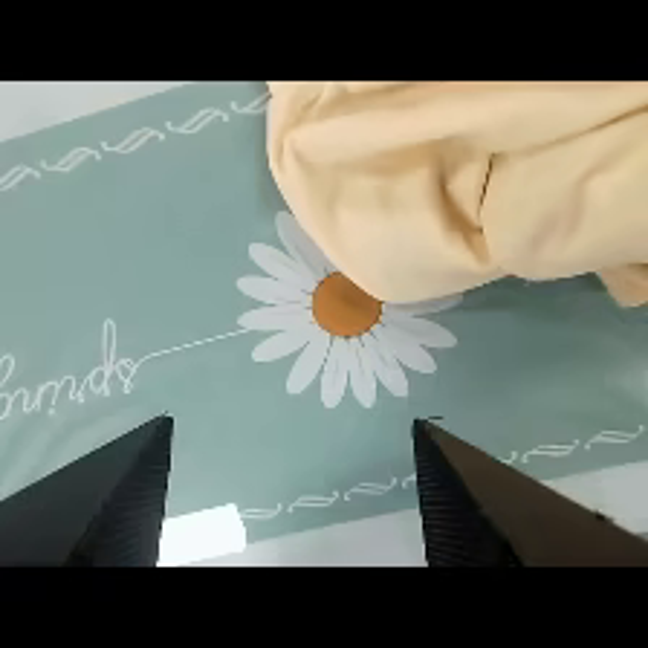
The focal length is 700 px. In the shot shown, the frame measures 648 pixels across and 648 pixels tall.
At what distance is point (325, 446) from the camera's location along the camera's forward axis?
401 mm

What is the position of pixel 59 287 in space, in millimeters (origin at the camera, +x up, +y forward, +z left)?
(26, 384, 134)

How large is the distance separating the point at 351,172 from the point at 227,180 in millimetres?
69

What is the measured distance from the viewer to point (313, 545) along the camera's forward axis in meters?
0.421

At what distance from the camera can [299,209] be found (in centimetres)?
34.8

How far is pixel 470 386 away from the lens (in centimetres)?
38.6

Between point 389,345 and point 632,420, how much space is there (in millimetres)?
142

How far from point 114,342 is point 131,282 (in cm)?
3.7

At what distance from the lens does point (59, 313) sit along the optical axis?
388 mm

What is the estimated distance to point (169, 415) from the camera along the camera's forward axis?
1.306 ft

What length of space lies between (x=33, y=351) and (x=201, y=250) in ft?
0.378

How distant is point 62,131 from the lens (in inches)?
14.20

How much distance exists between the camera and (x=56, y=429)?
0.409 metres

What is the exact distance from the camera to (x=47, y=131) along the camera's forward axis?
14.21 inches

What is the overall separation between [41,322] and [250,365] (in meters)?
0.119

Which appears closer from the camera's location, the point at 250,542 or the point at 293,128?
the point at 293,128

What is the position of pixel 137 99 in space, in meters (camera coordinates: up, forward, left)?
(0.120, 0.355, 0.084)

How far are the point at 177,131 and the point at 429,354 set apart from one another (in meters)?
0.179

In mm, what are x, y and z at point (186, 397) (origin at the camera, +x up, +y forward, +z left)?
(-36, 398, 66)
